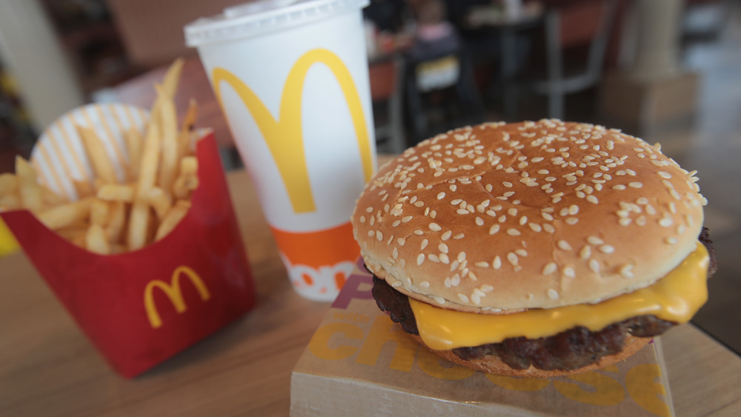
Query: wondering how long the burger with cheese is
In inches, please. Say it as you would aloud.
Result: four inches
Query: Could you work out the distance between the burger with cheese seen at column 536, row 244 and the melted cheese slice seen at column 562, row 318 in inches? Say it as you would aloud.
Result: one inch
